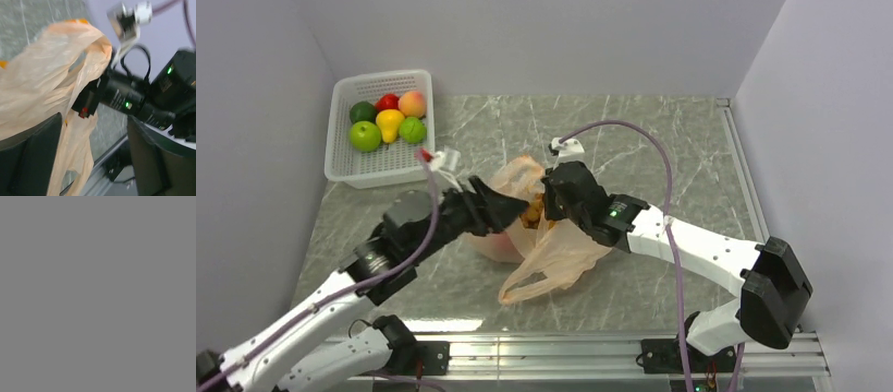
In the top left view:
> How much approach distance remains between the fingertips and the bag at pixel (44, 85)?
about 4.4 cm
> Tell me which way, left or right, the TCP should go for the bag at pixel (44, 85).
left
